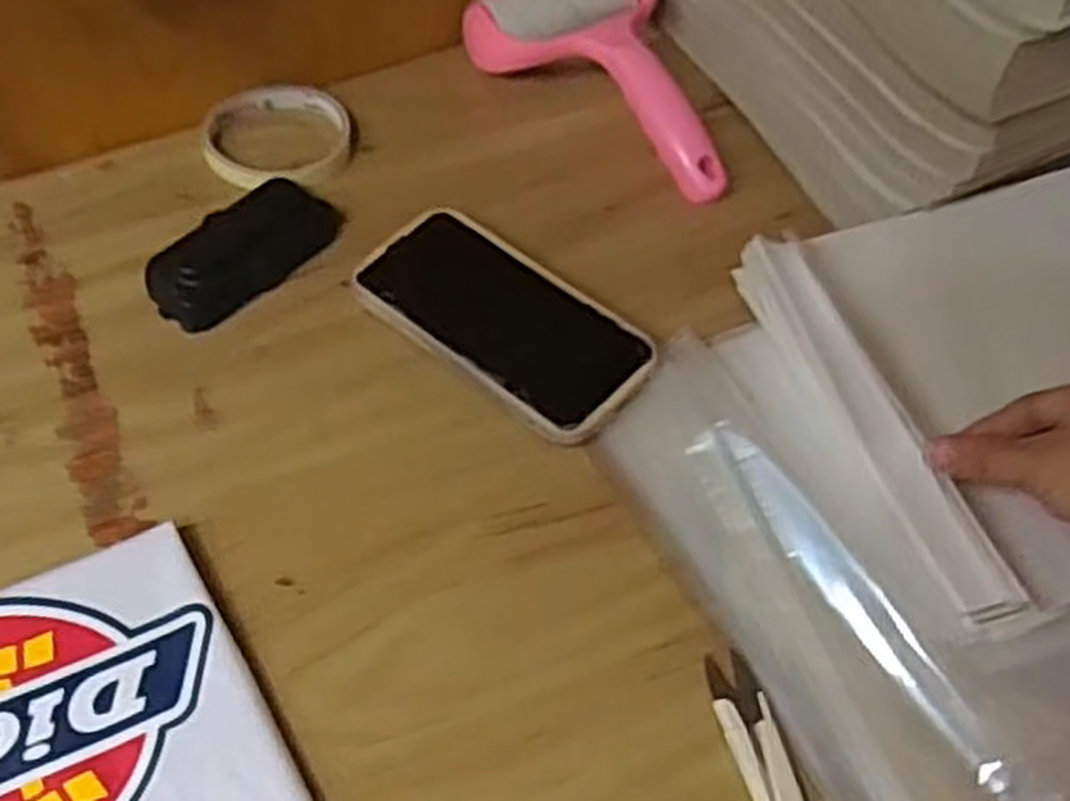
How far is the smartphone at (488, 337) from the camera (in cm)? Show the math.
Edge pixels: (391, 237), (625, 402)
Real span across the view ≈ 15.1 cm
Span in the image = √((625 - 391)² + (402 - 237)²) = 286 px
Focal length ≈ 1050 px
Depth = focal length × real span / span in the image = 1050 × 15.1 / 286 = 55.4 cm
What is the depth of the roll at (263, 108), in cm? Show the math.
Edge pixels: (201, 144), (355, 127)
Real span across the view ≈ 9.3 cm
Span in the image = √((355 - 201)² + (144 - 127)²) = 155 px
Depth = focal length × real span / span in the image = 1050 × 9.3 / 155 = 63.0 cm
